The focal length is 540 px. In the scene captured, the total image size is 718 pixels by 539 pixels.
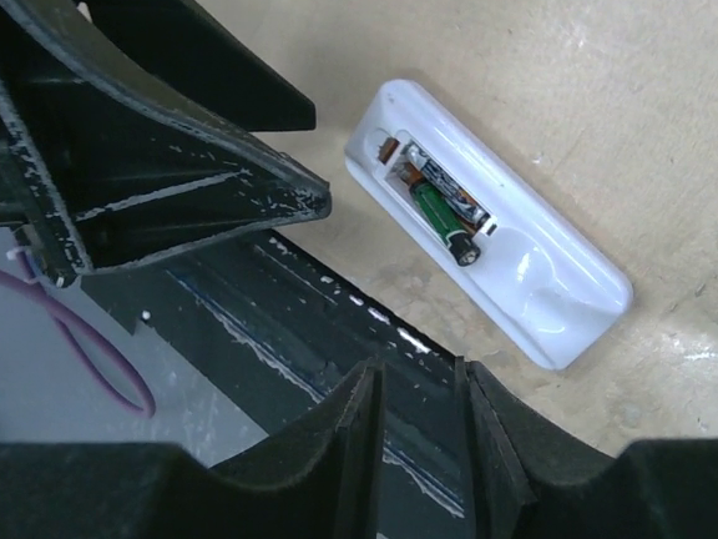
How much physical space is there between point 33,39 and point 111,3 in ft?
0.222

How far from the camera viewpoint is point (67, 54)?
0.132m

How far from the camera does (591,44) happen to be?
18.5 centimetres

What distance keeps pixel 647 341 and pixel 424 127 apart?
0.119m

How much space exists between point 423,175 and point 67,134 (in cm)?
12.2

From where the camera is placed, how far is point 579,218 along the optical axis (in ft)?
0.655

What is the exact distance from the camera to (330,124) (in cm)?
26.3

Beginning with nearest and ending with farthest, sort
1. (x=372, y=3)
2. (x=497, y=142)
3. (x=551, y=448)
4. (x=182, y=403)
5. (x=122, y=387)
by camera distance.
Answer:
(x=551, y=448) < (x=497, y=142) < (x=372, y=3) < (x=182, y=403) < (x=122, y=387)

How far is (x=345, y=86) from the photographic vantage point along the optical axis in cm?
25.4

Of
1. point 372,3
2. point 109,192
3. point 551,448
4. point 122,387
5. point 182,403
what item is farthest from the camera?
point 122,387

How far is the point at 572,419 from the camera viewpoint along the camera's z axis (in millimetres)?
217

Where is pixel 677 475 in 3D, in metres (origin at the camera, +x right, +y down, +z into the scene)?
(0.019, 0.013, 0.031)

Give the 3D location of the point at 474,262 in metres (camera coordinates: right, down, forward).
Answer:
(0.045, -0.003, 0.207)

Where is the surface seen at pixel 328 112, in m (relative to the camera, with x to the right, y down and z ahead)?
(-0.014, -0.075, 0.263)

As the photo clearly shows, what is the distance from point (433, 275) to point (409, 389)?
0.059m

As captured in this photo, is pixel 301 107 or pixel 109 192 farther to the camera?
pixel 301 107

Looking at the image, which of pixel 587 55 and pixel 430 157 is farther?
pixel 430 157

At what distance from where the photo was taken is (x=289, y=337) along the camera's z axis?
0.305 meters

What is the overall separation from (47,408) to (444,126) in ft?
1.470

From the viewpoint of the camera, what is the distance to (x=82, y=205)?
16.6cm

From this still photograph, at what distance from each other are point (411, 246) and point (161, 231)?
0.108 meters

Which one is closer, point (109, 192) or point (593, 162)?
point (109, 192)

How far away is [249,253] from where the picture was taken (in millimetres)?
314
